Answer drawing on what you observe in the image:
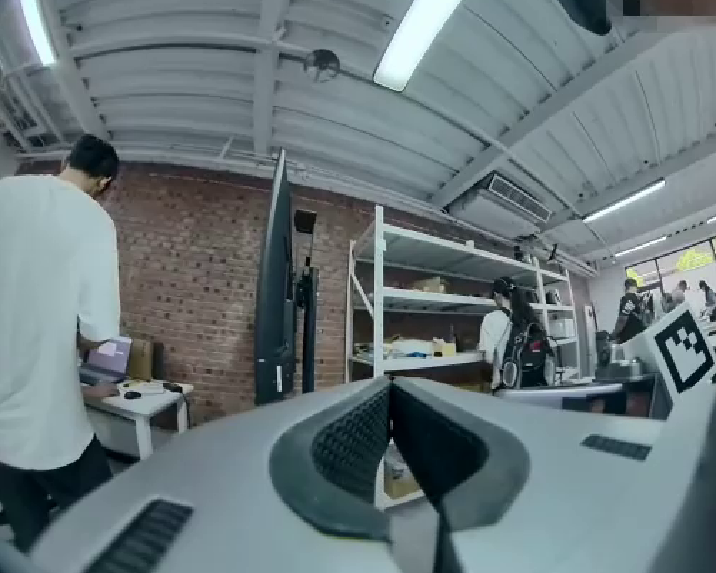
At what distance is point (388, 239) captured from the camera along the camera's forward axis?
4.822ft

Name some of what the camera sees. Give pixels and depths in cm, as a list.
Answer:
- screen (275,282): 57.2 cm

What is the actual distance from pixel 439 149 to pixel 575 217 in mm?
2188

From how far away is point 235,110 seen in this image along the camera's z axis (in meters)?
1.431

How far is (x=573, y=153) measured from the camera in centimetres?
133.5

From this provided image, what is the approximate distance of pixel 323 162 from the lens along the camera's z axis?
206.7cm

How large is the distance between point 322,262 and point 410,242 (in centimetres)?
77.5

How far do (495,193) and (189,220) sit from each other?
2859 mm

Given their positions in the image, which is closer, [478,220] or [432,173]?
[432,173]

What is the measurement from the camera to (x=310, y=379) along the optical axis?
96.5 centimetres

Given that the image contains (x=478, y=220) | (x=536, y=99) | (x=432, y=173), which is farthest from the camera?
(x=478, y=220)

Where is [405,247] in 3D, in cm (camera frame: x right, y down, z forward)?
(35.9, -29.7, 159.9)

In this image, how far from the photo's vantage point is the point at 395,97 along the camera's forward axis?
1307mm

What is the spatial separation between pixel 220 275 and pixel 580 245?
19.877 ft

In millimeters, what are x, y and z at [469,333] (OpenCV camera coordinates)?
(1213, 537, 2148)

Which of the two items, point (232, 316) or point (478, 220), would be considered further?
point (478, 220)

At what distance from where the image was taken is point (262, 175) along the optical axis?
1.786 meters

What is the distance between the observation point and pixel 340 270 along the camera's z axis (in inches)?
73.31
